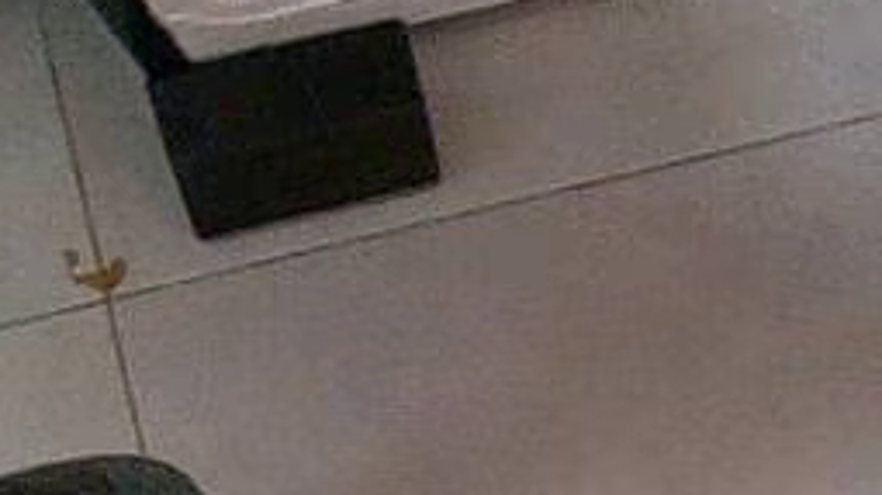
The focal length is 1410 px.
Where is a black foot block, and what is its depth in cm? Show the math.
Position in the image: (299, 129)
Edge pixels: (172, 158), (424, 97)
Apparent size = √((424 - 172)² + (158 - 97)²) = 259 px
Physical size ≈ 11.4 cm
Distance from the camera = focal length · physical size / apparent size = 1410 · 11.4 / 259 = 62.1 cm
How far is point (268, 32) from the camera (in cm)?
59.6
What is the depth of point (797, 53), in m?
0.657
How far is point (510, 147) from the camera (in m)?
0.646
